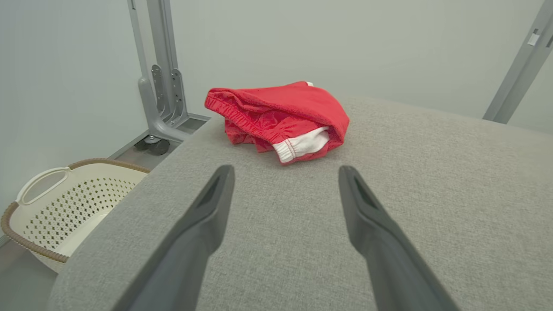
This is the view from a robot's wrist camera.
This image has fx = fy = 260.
Input: Need to know how long the garment is before moving on. Give it in mm. Reply in plain English.
Output: It's about 148 mm long.
Input: Estimate how far from the lens the basket is. Give it in mm. Reply in plain English.
Output: Its depth is about 600 mm.
Input: Compute the norm of the vector from the garment to the basket. Give it in mm. Reply in plain English.
Output: The distance is about 597 mm.
